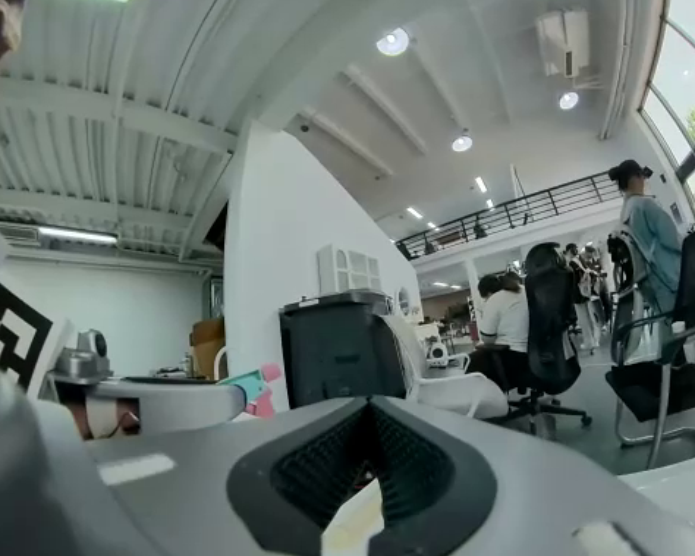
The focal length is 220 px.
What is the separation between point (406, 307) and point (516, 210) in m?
3.762

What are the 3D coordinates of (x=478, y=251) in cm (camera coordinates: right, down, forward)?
(309.4, -66.0, 471.6)

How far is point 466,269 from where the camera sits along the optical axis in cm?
492.2

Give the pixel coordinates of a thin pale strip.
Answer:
(348, 547)

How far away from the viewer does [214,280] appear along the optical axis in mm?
2580

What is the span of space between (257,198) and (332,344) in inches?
37.07

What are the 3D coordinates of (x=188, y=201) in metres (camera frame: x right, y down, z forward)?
(-2.021, -0.975, 2.467)

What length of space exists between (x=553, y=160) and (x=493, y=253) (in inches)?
107.34

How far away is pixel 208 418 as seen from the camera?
11.5 centimetres

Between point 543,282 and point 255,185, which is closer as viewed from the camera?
point 543,282

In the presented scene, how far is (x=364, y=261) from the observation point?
3074 mm

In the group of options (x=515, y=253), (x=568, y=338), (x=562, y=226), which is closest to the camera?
(x=568, y=338)

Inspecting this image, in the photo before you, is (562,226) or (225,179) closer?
(225,179)

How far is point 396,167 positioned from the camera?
6.311 m

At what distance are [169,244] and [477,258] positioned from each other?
251.76 inches

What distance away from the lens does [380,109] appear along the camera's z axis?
451.7 centimetres

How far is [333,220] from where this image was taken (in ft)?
10.132

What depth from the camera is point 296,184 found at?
2697 millimetres
